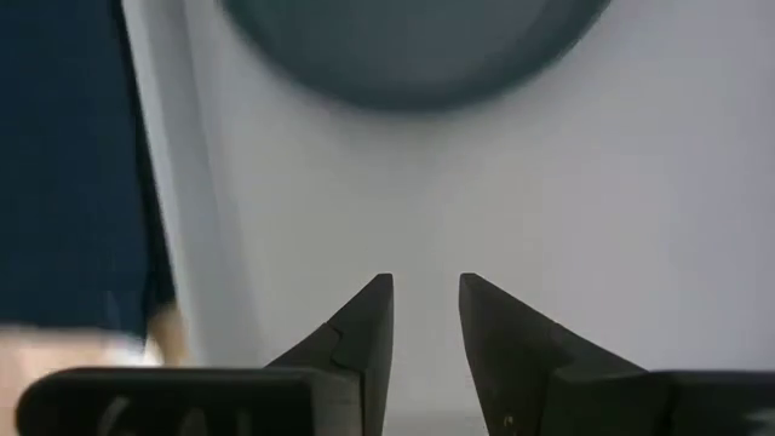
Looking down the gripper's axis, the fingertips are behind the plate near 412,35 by 11.8 centimeters.
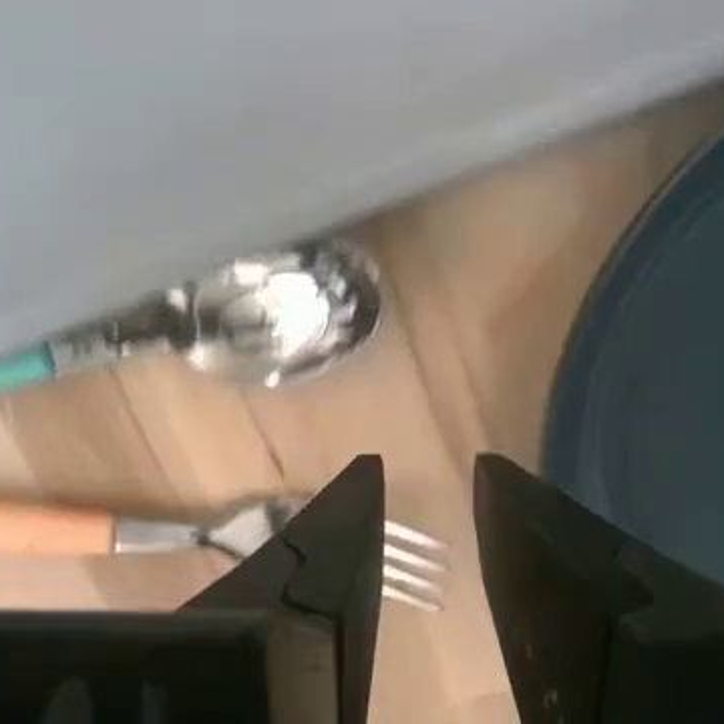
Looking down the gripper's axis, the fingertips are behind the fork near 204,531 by 6.4 centimeters.
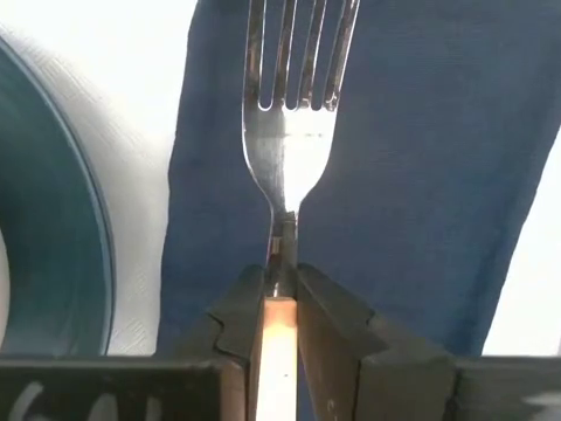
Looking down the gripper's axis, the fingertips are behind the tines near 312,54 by 2.0 centimeters.
